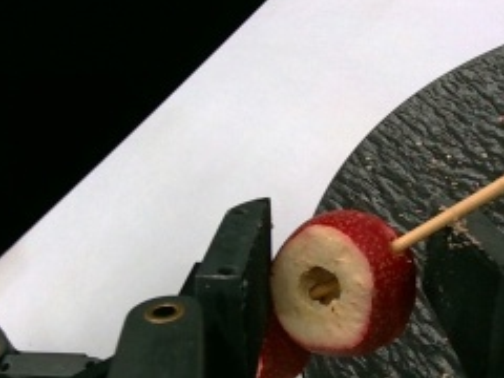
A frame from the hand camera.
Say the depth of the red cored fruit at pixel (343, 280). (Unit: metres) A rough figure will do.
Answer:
About 0.09 m from the camera.
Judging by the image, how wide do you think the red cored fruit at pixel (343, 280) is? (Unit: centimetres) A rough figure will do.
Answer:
It's about 3 cm across.
